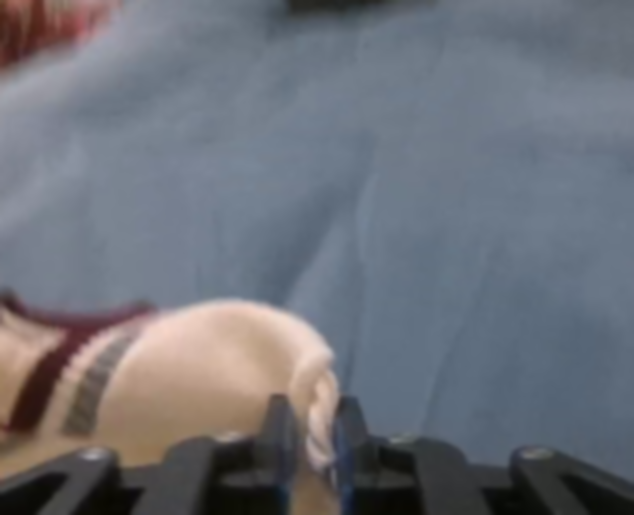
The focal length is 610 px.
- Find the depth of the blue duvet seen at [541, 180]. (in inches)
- Roughly 16.6 inches.
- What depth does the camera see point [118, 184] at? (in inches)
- Roughly 20.7 inches.
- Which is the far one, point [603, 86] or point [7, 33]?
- Point [7, 33].
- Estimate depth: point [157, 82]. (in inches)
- Roughly 29.4 inches.
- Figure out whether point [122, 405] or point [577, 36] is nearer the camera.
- Point [122, 405].
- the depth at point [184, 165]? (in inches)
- Roughly 21.4 inches.
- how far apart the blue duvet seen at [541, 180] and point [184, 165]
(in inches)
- Roughly 12.2 inches.
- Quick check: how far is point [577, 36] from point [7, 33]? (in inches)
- Roughly 53.7 inches.
